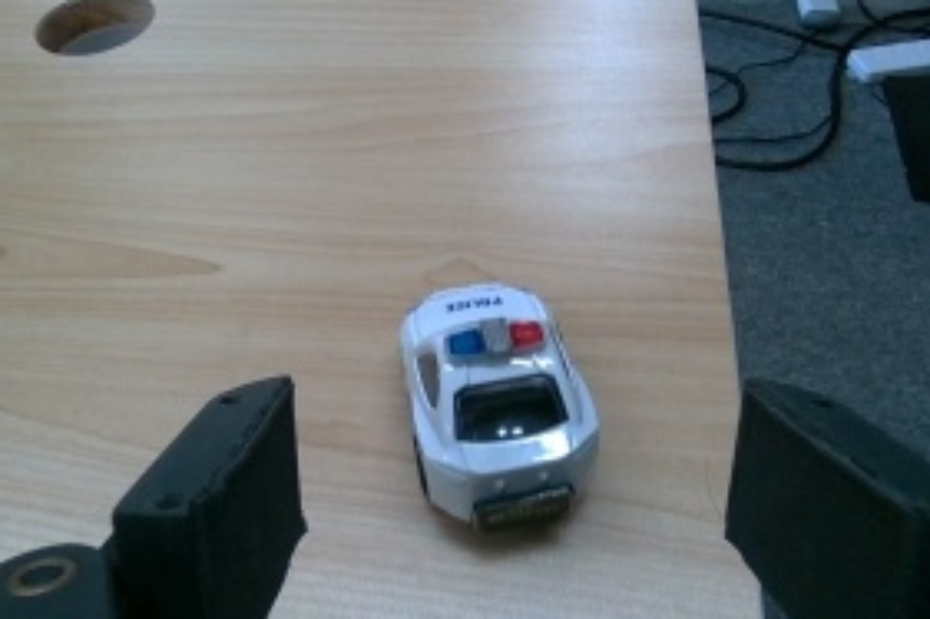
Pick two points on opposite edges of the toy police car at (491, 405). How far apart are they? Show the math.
Physical size: about 3.8 cm
Edge pixels: (416, 416), (587, 393)
Size in the image = sqrt((587 - 416)^2 + (416 - 393)^2) = 173 px
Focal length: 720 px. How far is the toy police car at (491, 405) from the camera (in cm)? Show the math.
Distance = focal length * physical size / size in the image = 720 * 3.8 / 173 = 15.8 cm
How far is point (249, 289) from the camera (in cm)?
21.3
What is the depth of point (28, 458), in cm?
18.5
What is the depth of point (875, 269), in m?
1.011
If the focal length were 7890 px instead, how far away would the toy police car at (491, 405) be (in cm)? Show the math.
Distance = focal length * physical size / size in the image = 7890 * 3.8 / 173 = 173.3 cm
